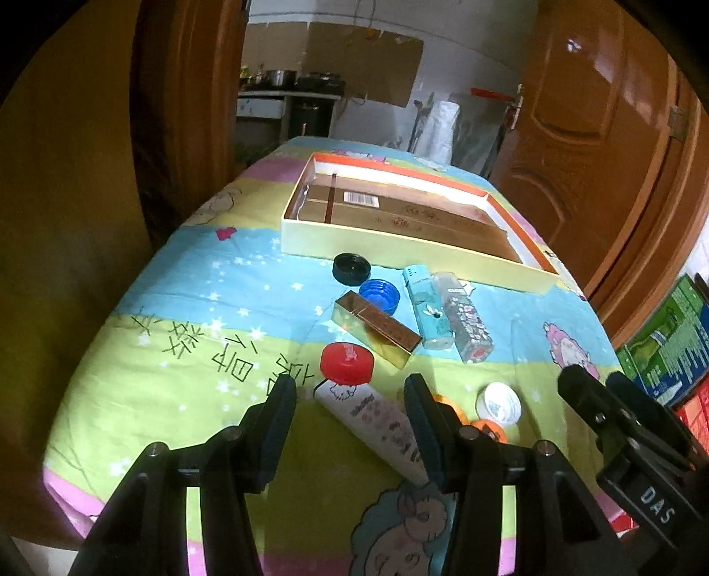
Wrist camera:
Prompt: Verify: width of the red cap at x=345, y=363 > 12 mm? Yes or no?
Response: yes

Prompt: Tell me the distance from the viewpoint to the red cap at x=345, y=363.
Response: 143 mm

